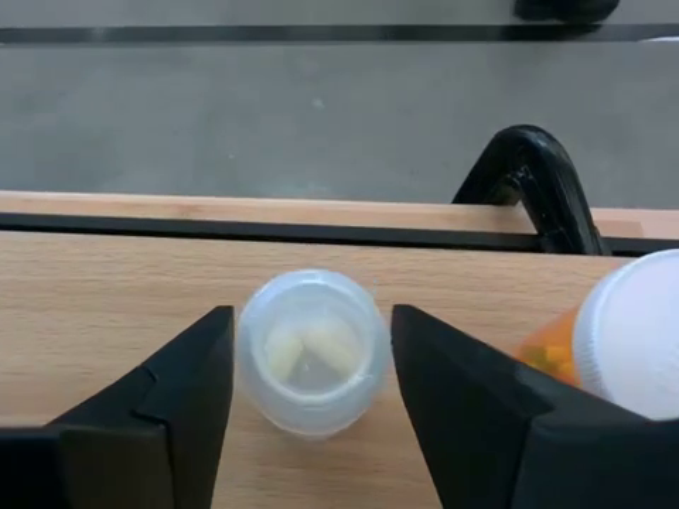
How far sideways must you move the gripper to be aligned with the white cap located at (665, 332) (inches)? No need to be exact.
=> right: 2 inches
The white cap located at (665, 332) is how far from the camera (inches)? No need to be exact.
=> 3 inches
